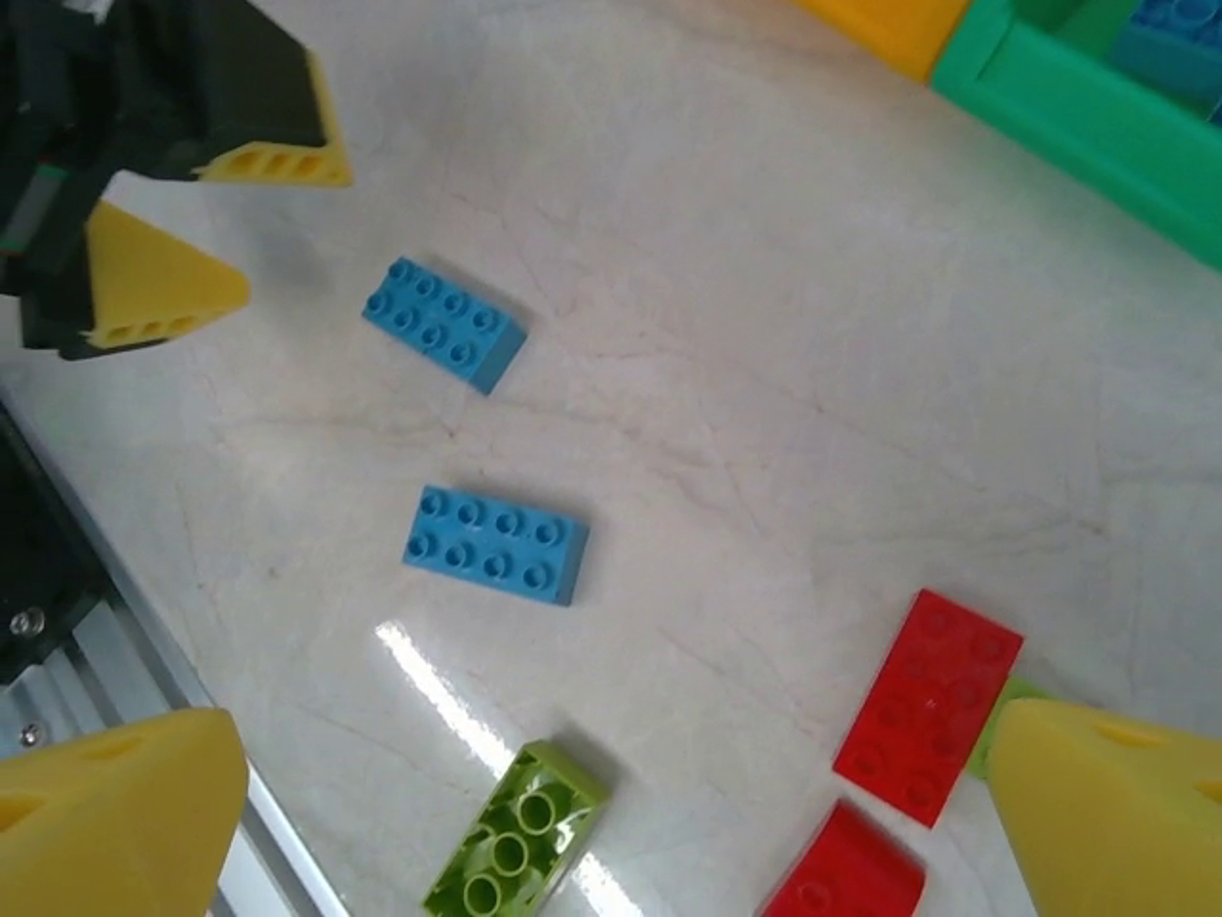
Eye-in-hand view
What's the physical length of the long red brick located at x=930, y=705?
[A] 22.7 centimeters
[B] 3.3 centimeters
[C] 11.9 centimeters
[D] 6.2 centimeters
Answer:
[D]
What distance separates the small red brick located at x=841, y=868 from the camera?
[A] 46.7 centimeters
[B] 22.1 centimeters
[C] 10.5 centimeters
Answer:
[B]
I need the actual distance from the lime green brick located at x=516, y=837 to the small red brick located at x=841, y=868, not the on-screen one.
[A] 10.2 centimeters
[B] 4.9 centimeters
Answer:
[A]
